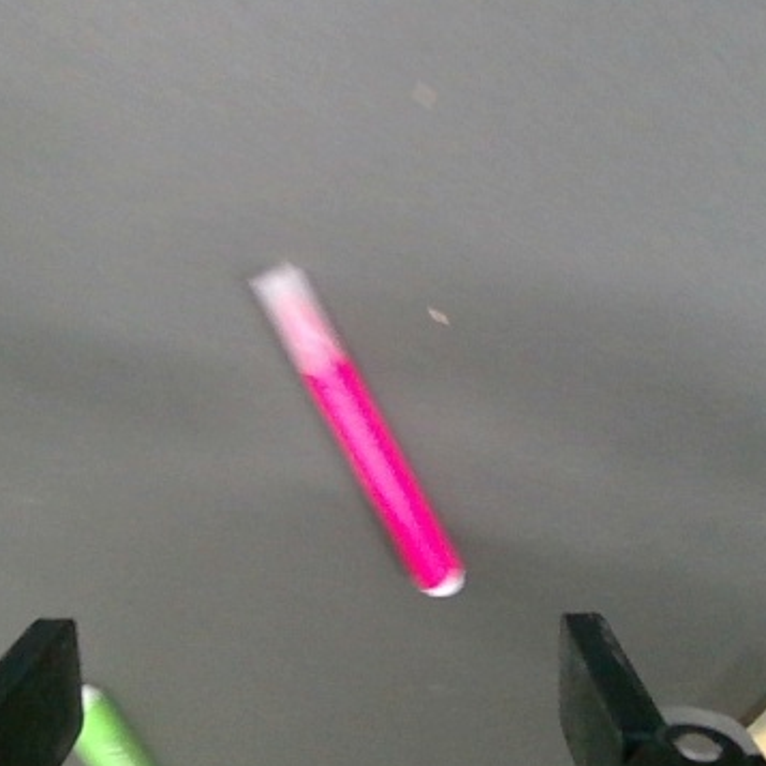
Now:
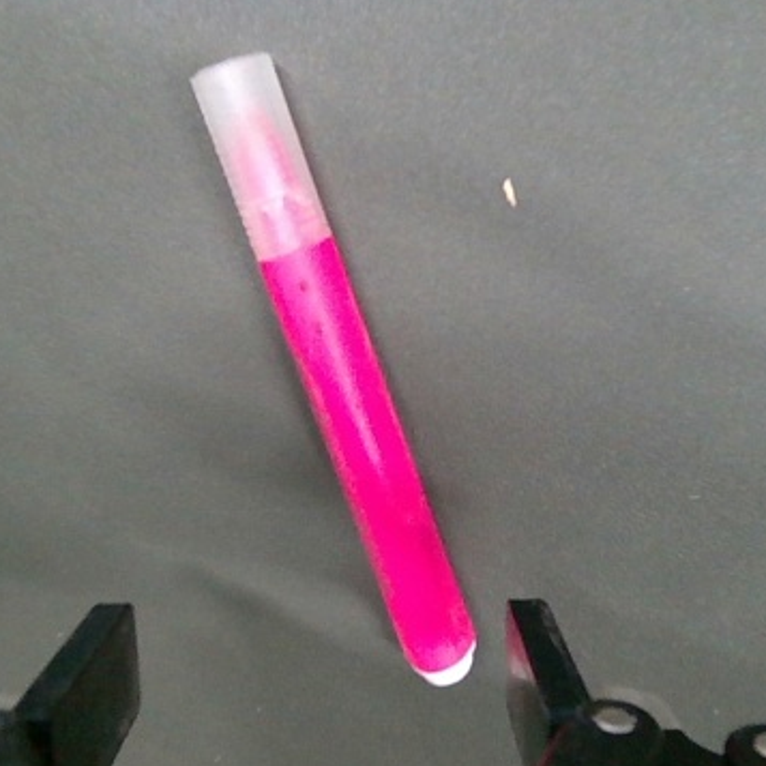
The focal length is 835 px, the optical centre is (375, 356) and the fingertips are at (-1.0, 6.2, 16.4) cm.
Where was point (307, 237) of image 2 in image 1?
[335, 361]
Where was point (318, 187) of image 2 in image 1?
[339, 332]
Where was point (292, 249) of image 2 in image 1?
[324, 368]
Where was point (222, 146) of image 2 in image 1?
[271, 315]
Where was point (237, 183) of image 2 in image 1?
[283, 334]
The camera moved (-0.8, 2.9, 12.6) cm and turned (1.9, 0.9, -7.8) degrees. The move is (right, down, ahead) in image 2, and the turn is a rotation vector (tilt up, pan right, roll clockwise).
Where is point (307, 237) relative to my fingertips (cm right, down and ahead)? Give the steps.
In image 1: (335, 361)
Lens distortion: small
Without the rotation = (335, 361) rotated by (-1.9, -0.9, 7.8) degrees = (320, 382)
Disparity in y = 382 - 237 = 145 px
Pixels from centre = 382 - 356 = 26 px
Depth = (focal length · move down - pixels from centre · move ahead) / disparity = (835 · 2.9 - 26 · 12.6) / 145 = (2421.5 - 327.6) / 145 = 2093.9 / 145 = 14.4 cm
Right of the camera = (x - centre x) · depth / focal length = (307 - 375) · 14.4 / 835 = -1.2 cm
Down from the camera = (y - centre y) · depth / focal length = (237 - 356) · 14.4 / 835 = -2.1 cm
Offset = (right, down, depth) - fingertips = (-1.2, -2.1, 14.4) - (-1.0, 6.2, 16.4) = (-0.2, -8.3, -2.0) cm
Between the fingers? no
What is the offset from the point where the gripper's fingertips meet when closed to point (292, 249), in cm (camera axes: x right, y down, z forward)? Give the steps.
In image 1: (324, 368)
Lens distortion: small
Without the rotation = (324, 368) rotated by (-1.9, -0.9, 7.8) degrees = (308, 388)
Disparity in y = 388 - 249 = 139 px
Pixels from centre = 388 - 356 = 32 px
Depth = (focal length · move down - pixels from centre · move ahead) / disparity = (835 · 2.9 - 32 · 12.6) / 139 = (2421.5 - 403.2) / 139 = 2018.3 / 139 = 14.5 cm
Right of the camera = (x - centre x) · depth / focal length = (292 - 375) · 14.5 / 835 = -1.4 cm
Down from the camera = (y - centre y) · depth / focal length = (249 - 356) · 14.5 / 835 = -1.9 cm
Offset = (right, down, depth) - fingertips = (-1.4, -1.9, 14.5) - (-1.0, 6.2, 16.4) = (-0.4, -8.1, -1.9) cm
Between the fingers? no
